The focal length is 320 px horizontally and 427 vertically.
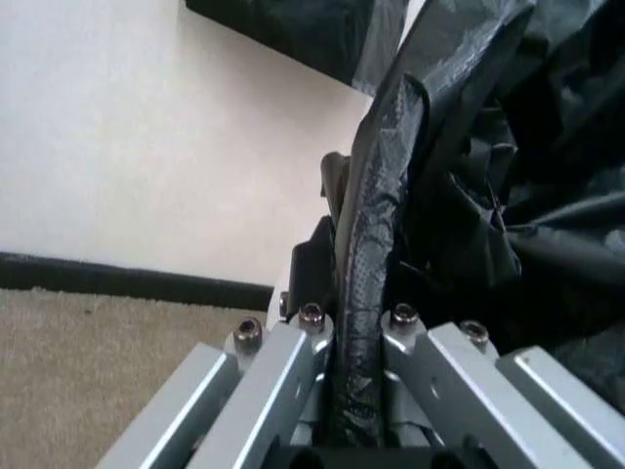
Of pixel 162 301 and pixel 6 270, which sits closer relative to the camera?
pixel 6 270

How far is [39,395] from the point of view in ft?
1.394

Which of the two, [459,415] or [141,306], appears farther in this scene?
[141,306]

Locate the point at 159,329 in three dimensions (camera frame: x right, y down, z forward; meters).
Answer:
(-0.272, 0.124, 0.561)

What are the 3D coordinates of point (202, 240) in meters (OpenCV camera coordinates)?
(-0.197, 0.005, 0.570)

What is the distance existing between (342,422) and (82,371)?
1.738 ft

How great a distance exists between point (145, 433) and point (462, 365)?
6.6 cm

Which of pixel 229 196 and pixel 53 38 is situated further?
pixel 229 196

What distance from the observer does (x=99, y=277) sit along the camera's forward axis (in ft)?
1.742

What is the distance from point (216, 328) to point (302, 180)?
0.276 m

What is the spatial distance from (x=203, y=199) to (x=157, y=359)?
21.6 cm

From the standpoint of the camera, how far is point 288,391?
0.234ft

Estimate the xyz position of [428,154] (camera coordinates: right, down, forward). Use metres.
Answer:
(0.037, -0.020, 0.100)

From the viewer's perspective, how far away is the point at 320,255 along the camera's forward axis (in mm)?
118

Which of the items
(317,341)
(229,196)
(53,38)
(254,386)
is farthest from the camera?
(229,196)

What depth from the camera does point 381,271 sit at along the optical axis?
8.6cm

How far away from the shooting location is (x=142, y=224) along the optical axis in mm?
517

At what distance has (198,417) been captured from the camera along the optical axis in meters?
0.070

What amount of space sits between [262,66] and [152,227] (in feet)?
0.885

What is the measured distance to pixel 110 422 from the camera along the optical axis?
44.3 cm

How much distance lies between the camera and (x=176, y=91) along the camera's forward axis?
43.3 cm

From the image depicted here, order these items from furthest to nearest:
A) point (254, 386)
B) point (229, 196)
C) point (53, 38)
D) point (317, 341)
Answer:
1. point (229, 196)
2. point (53, 38)
3. point (317, 341)
4. point (254, 386)

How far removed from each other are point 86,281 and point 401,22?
583 millimetres
